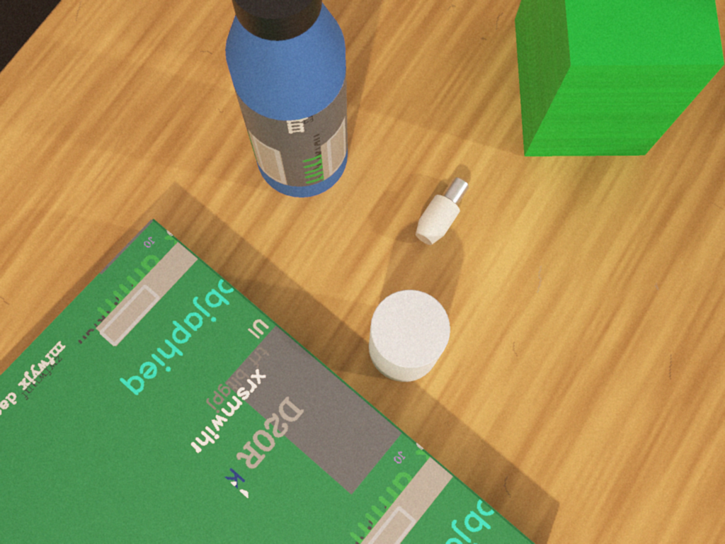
The plug at (441, 212) vs the block at (610, 71): is the first one nearer the camera?
No
Of the point at (115, 226) and the point at (354, 482), which is a longer way from the camera?
point at (115, 226)
What's the as-the-crow-flies distance from the point at (537, 357) to the cylinder at (408, 335), in mm?
77
Along the viewing direction, how far away is the cylinder at (408, 335), in mm?
328
